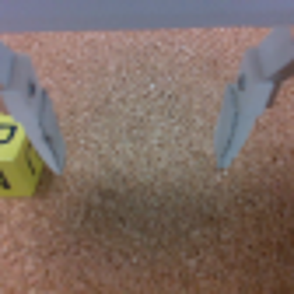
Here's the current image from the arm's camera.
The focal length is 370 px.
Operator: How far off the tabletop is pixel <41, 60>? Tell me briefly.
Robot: Its height is 0.0 cm.
